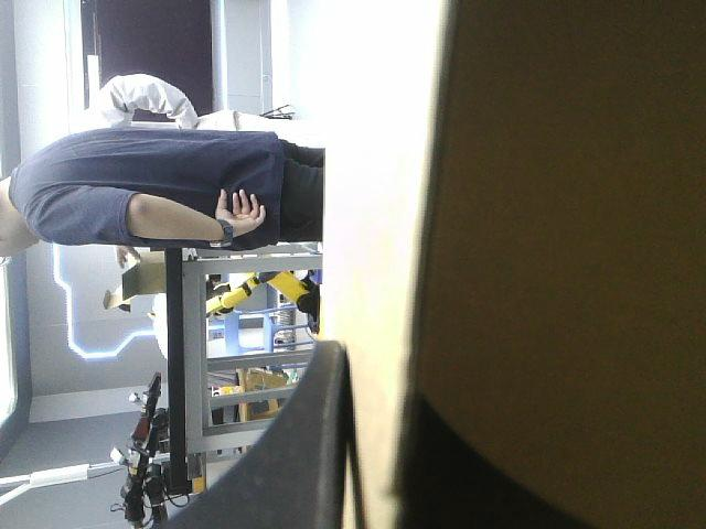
measured depth of the board at 574,220: 0.08 m
the surface at 156,169 distance from lens: 1.36 m
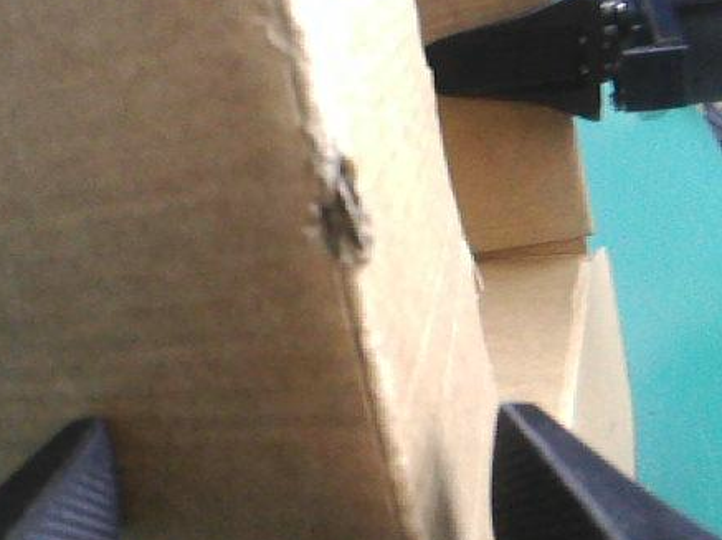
measured depth of the thick folded wall at 103,182: 0.10 m
the surface at 121,258 distance from lens: 0.10 m
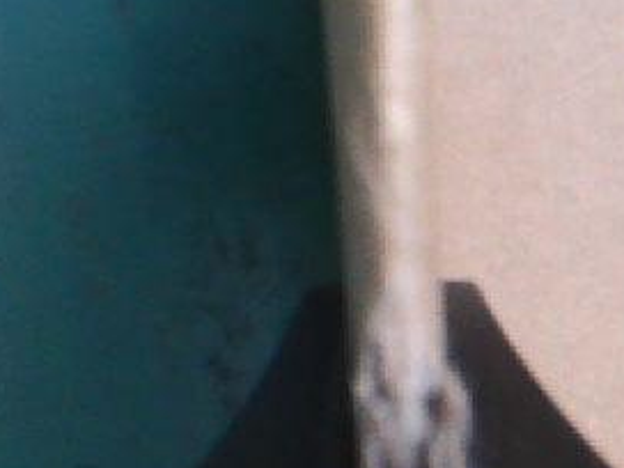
measured depth of the surface at 528,425: 0.09 m
the surface at 154,368 distance from lens: 0.18 m
